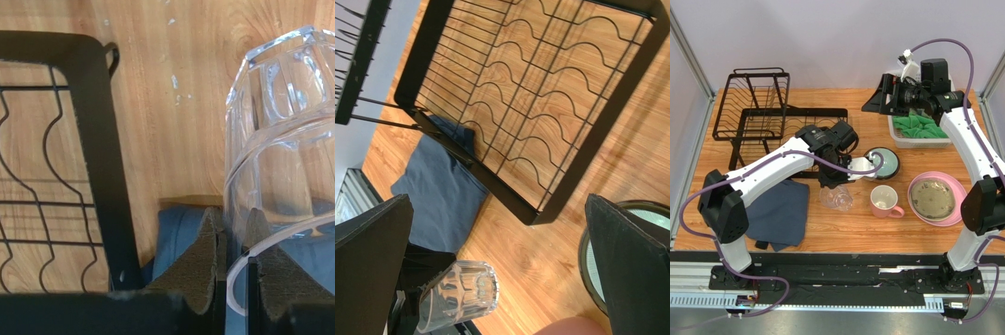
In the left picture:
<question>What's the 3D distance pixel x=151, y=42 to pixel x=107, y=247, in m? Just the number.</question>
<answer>0.135</answer>
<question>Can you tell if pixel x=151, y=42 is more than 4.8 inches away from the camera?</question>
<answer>yes</answer>
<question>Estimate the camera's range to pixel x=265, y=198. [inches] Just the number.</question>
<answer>4.1</answer>
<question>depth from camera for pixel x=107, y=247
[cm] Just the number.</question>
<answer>26.6</answer>
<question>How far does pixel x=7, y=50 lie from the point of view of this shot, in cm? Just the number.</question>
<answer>20.7</answer>
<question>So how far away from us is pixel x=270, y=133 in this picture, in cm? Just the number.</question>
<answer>11.5</answer>
